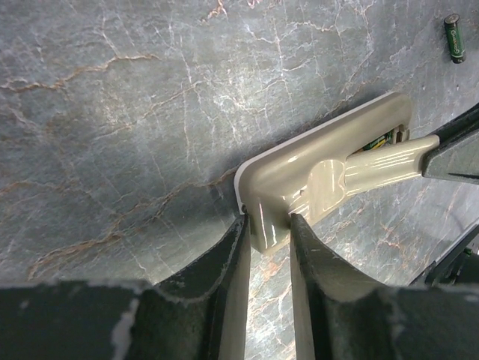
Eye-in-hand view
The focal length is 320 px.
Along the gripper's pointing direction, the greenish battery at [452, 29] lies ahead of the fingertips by 6 in.
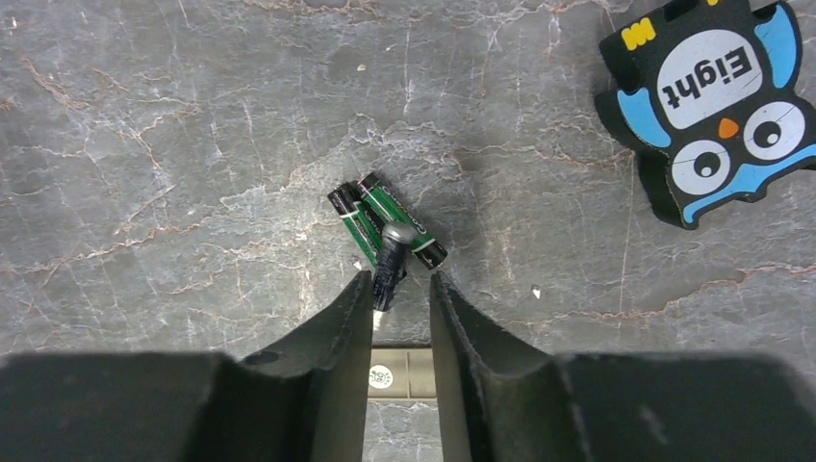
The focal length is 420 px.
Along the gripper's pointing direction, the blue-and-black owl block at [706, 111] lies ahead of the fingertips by 1 in.
